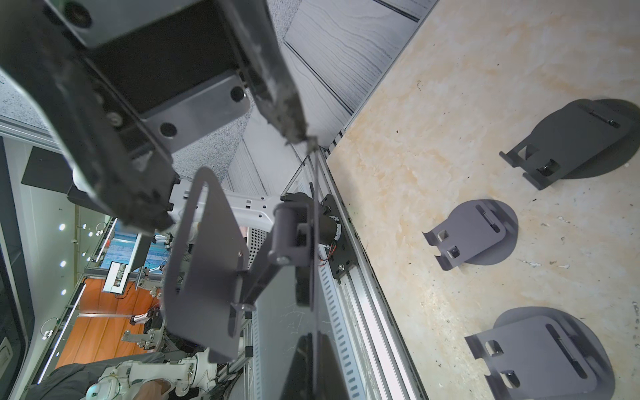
Query: Measured from the camera, is the spot at pixel (530, 306) farther than the spot at pixel (189, 14)? Return a boolean.
Result: True
Query: Distance from camera to the spot at pixel (156, 51): does it exceed 5 inches? Return a boolean.
Result: False
Query: Need the farther of the spot at pixel (519, 31) and the spot at pixel (364, 187) from the camera.
Result: The spot at pixel (364, 187).
